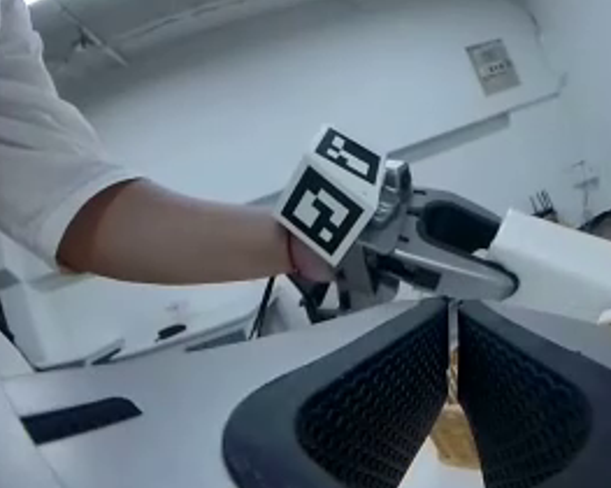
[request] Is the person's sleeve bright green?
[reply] No, the sleeve is white or light grey, not bright green.
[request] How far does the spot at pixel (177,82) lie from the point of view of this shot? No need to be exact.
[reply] The camera sees the spot at pixel (177,82) at a depth of 3.1 meters.
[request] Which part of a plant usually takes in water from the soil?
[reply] The roots.
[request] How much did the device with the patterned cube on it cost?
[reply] The photo can't show what that device cost.
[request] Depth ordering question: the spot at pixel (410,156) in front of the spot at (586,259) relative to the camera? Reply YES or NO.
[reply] NO.
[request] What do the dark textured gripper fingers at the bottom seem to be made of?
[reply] They seem to be made of a rubbery or flexible plastic material.
